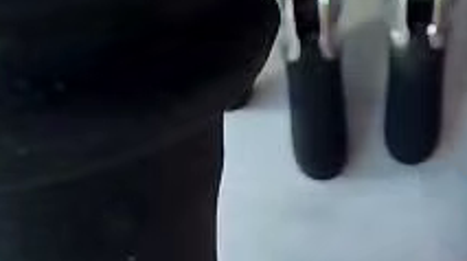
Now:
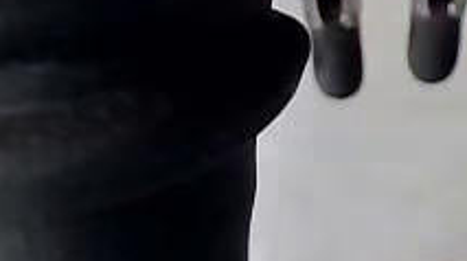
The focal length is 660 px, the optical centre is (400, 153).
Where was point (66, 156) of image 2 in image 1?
on the gripper
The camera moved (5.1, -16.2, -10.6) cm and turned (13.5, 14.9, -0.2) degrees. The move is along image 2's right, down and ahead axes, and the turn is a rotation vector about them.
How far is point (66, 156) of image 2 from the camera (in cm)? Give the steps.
Match in image 1: it moves with the camera, so can't triangulate
Estimated depth ≈ 5.3 cm
